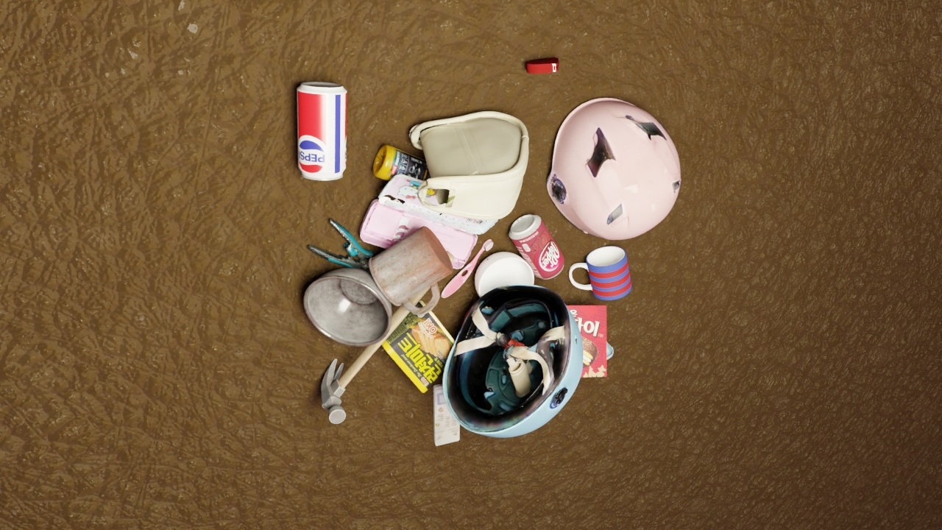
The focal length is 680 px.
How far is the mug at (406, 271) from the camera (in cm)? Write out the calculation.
Edges: (384, 295), (447, 253)
Real size parallel to the image plane ≈ 12.1 cm
Apparent size = √((447 − 384)² + (295 − 253)²) = 76 px
Distance = focal length × real size ÷ apparent size = 680 × 12.1 ÷ 76 = 108.3 cm
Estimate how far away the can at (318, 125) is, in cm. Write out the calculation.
Edges: (321, 82), (321, 181)
Real size parallel to the image plane ≈ 14.5 cm
Apparent size = 181 − 82 = 99 px
Distance = focal length × real size ÷ apparent size = 680 × 14.5 ÷ 99 = 99.6 cm
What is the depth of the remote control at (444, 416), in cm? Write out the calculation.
Edges: (440, 384), (440, 446)
Real size parallel to the image plane ≈ 12.0 cm
Apparent size = 446 − 384 = 62 px
Distance = focal length × real size ÷ apparent size = 680 × 12.0 ÷ 62 = 131.6 cm
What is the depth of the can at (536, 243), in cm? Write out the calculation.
Edges: (518, 217), (555, 276)
Real size parallel to the image plane ≈ 12.4 cm
Apparent size = √((555 − 518)² + (276 − 217)²) = 70 px
Distance = focal length × real size ÷ apparent size = 680 × 12.4 ÷ 70 = 120.5 cm
